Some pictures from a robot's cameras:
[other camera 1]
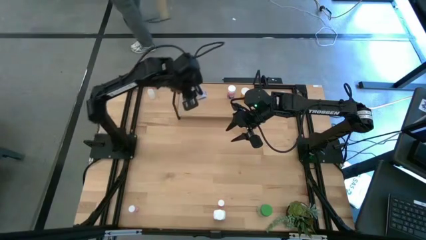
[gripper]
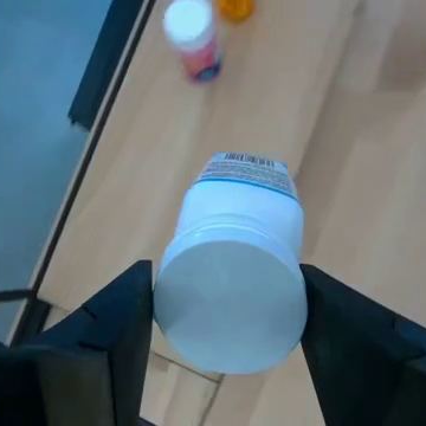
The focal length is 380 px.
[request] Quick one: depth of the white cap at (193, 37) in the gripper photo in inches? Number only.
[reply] 12.2
